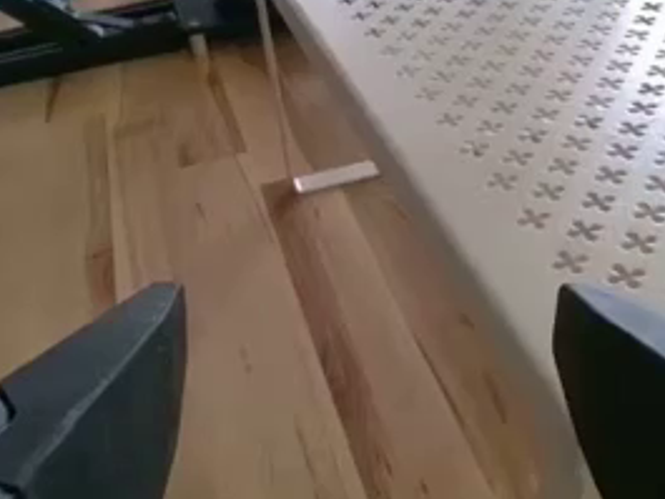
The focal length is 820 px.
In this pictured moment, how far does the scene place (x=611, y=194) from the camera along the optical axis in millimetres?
187

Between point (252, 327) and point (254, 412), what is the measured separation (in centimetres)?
5.1

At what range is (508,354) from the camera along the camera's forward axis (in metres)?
0.163

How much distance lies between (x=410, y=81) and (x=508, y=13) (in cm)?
5.5

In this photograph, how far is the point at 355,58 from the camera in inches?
10.13

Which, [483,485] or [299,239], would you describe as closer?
[483,485]

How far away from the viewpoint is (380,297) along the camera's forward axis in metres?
0.398

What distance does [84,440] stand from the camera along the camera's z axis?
2.75 inches

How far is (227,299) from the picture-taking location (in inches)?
16.09

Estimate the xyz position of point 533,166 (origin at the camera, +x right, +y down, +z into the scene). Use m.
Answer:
(0.049, -0.021, 0.200)

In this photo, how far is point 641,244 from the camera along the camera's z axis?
6.83 inches

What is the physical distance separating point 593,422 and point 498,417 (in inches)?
9.64

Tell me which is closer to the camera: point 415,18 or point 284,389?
point 415,18

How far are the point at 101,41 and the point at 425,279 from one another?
37.6 centimetres

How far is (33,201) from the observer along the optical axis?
499mm

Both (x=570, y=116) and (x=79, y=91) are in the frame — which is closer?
(x=570, y=116)

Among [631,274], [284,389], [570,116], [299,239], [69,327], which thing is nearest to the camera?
[631,274]

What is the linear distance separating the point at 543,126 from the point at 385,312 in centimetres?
18.9

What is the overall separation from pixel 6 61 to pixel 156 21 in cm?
12.4

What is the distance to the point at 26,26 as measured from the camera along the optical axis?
2.029 ft

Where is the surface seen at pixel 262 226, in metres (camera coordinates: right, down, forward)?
(-0.040, -0.013, 0.452)

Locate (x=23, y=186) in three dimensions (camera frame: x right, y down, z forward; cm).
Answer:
(-19.8, -4.0, 51.4)

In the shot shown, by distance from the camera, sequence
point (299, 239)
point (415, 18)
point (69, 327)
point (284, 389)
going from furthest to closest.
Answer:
point (299, 239) → point (69, 327) → point (284, 389) → point (415, 18)
